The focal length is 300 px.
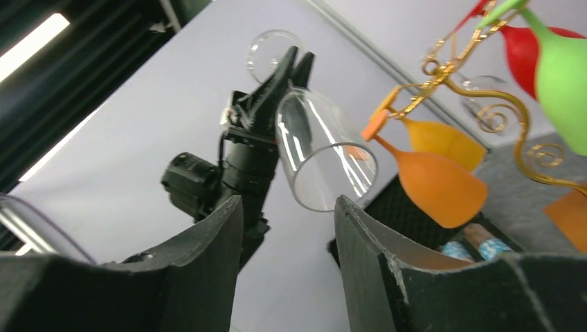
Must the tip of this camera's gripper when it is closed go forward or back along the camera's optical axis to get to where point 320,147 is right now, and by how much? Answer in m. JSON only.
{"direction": "forward", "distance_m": 0.026}

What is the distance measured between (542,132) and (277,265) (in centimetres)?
73.9

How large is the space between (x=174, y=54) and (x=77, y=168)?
16.55 inches

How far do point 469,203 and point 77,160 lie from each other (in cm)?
93.3

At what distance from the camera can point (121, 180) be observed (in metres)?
0.824

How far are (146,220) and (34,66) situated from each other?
177.4 cm

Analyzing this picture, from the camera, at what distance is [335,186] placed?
0.637 ft

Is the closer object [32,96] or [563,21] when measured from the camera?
[563,21]

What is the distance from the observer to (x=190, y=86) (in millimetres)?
872

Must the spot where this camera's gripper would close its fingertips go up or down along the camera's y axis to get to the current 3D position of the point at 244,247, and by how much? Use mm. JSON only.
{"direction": "down", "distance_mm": 78}

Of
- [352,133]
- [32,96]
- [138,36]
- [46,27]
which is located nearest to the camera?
[352,133]

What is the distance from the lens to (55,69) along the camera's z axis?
6.518 ft

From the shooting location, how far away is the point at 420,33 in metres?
0.762

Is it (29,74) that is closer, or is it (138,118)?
(138,118)

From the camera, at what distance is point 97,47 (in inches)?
83.78

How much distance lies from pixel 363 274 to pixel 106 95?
9.861 feet

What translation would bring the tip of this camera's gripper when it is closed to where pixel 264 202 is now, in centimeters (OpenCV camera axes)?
(-3.1, 2.4, 19.5)

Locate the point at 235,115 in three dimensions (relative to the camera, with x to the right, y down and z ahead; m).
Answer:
(-0.061, -0.055, 0.325)

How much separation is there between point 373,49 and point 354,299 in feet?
3.053

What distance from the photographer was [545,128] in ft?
2.318

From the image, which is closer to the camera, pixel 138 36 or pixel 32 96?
pixel 32 96

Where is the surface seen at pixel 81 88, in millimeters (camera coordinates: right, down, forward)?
(-1606, -602, 2261)

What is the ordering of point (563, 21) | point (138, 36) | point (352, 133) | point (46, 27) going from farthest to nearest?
point (138, 36), point (46, 27), point (563, 21), point (352, 133)

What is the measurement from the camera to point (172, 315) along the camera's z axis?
61 mm

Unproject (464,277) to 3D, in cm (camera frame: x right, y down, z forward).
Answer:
(2.4, 1.6, 4.2)

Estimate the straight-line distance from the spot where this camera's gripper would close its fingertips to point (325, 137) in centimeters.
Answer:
5.2

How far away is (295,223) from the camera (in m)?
0.849
